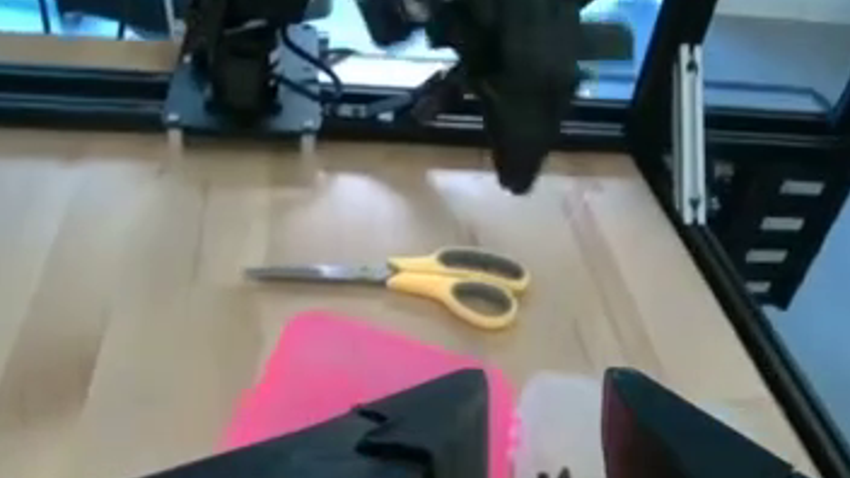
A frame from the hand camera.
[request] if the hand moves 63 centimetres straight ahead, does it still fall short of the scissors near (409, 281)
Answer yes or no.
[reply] No.
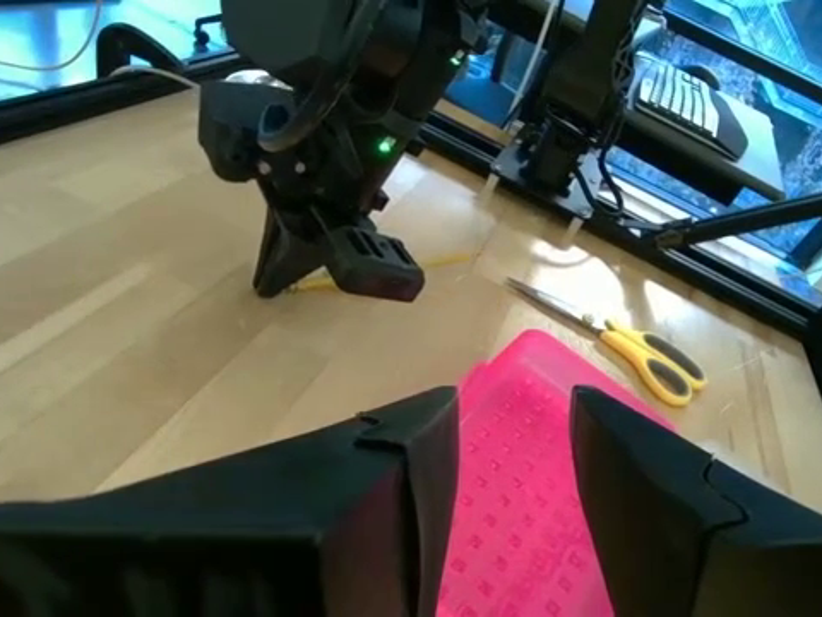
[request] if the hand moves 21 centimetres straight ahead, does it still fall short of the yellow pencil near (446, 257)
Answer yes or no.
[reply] Yes.
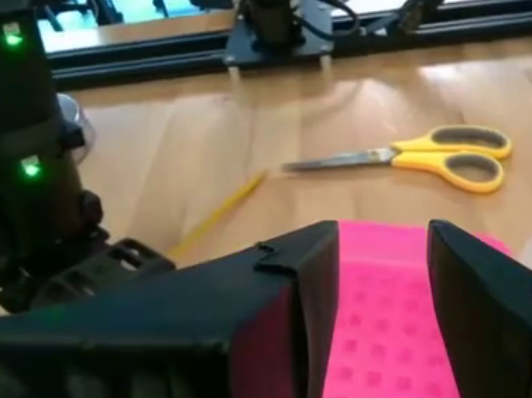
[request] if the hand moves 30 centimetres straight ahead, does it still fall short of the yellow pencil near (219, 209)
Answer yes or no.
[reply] No.
